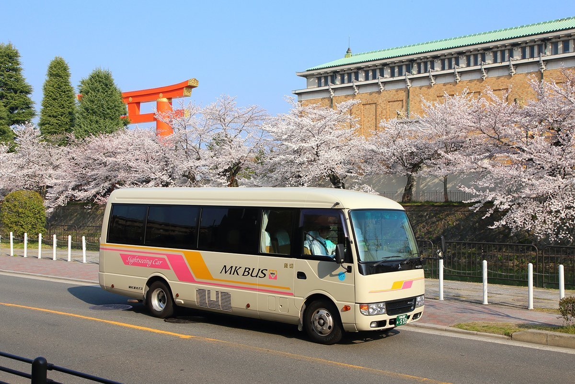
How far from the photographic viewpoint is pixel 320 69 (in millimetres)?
66750

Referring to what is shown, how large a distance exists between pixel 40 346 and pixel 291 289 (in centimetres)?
418

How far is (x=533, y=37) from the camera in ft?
172

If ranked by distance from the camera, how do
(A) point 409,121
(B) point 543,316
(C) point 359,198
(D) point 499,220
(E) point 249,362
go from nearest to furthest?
(E) point 249,362 → (C) point 359,198 → (B) point 543,316 → (D) point 499,220 → (A) point 409,121

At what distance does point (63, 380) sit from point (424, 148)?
26716 mm

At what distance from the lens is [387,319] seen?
879cm

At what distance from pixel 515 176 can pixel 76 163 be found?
1210 inches

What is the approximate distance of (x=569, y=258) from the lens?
1625 cm

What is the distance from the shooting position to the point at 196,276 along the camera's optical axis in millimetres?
10672

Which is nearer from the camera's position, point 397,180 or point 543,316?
point 543,316

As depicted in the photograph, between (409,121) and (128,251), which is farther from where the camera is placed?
(409,121)

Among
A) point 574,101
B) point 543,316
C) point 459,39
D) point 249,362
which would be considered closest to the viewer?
point 249,362

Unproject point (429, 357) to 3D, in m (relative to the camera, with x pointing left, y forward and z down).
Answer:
(-2.17, 8.23, 2.54)

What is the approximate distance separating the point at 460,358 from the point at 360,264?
6.76ft

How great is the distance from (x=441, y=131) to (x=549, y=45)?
29.8 metres

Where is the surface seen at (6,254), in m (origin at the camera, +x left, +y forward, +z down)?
(14.22, 27.14, 3.14)

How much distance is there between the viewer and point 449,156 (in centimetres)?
2456

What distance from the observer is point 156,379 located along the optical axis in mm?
6891

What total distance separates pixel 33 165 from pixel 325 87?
36.0 m

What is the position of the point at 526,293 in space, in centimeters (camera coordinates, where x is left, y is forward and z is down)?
(-684, 1537, 289)

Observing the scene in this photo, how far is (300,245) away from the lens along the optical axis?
9.37 metres

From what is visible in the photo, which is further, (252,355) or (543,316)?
(543,316)

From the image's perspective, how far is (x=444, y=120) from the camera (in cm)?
3031
